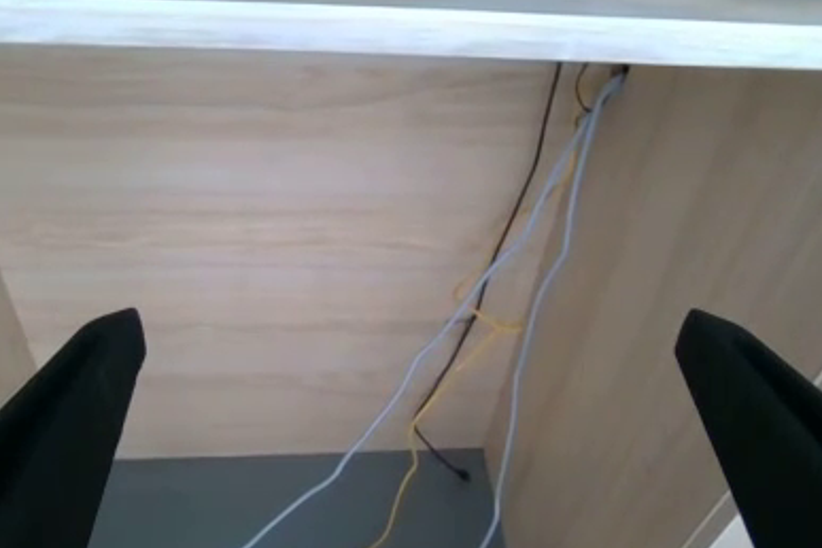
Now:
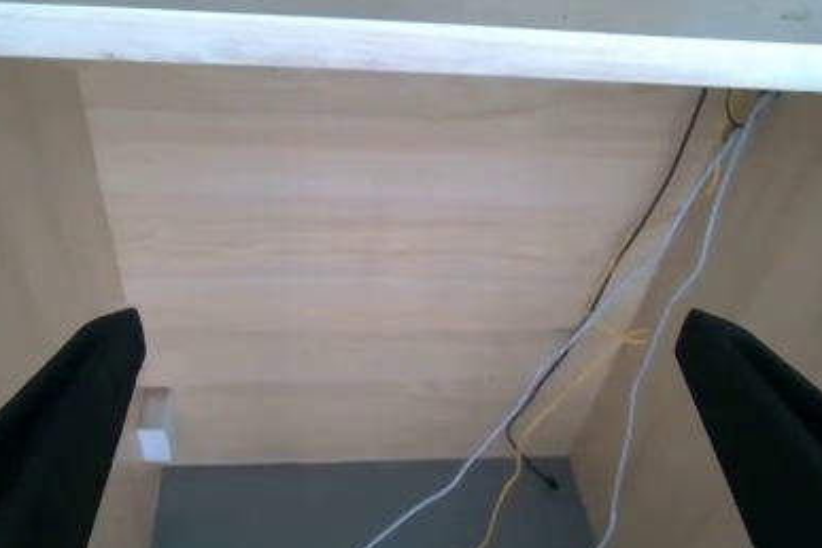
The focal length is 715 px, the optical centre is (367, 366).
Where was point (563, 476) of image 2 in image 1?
[475, 468]
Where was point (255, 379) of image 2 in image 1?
[152, 370]
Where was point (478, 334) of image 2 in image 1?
[370, 325]
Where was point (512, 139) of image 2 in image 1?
[371, 127]
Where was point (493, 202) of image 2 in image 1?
[363, 192]
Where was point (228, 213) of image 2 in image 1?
[97, 204]
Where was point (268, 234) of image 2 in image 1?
[140, 225]
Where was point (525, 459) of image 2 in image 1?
[433, 452]
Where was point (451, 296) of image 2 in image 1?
[335, 286]
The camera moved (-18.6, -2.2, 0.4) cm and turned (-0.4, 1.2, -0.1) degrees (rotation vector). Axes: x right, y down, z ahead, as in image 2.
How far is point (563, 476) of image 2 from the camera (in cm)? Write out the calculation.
Match in image 1: (475, 468)
Lens distortion: small
Corrected for the turn = (475, 468) rotated by (0.4, -1.2, 0.1) degrees = (459, 463)
Disparity in x = 459 - 563 = -104 px
Pixels from centre = 459 - 367 = 92 px
Depth = (focal length * move right - pixels from centre * move ahead) / disparity = (715 * (-18.6) - 92 * 0.4) / (-104) = (-13299 - 36.8) / (-104) = -13335.8 / (-104) = 128.2 cm
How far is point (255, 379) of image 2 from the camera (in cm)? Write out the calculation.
Match in image 1: (152, 370)
Lens distortion: small
Corrected for the turn = (152, 370) rotated by (0.4, -1.2, 0.1) degrees = (136, 365)
Disparity in x = 136 - 255 = -119 px
Pixels from centre = 136 - 367 = -231 px
Depth = (focal length * move right - pixels from centre * move ahead) / disparity = (715 * (-18.6) - (-231) * 0.4) / (-119) = (-13299 - (-92.4)) / (-119) = -13206.6 / (-119) = 111.0 cm
